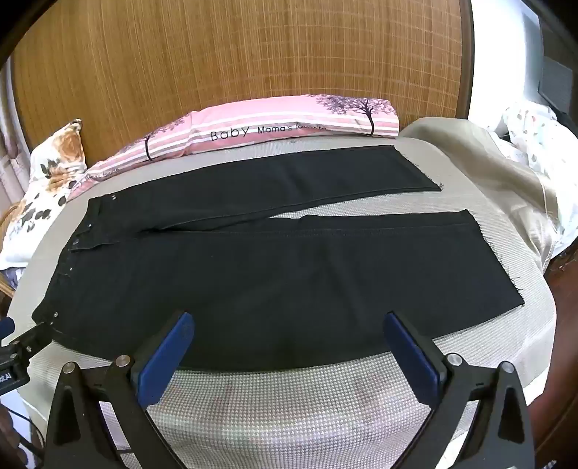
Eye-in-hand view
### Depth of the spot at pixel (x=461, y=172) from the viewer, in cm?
41.5 cm.

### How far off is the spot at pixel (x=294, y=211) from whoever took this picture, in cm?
32.8 cm.

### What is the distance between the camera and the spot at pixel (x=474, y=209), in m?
0.316 m.

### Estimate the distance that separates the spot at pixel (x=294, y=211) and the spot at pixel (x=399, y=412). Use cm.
28.3 cm.

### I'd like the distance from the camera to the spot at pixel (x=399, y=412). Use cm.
12.9 cm.

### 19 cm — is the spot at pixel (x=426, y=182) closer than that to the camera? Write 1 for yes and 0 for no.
0

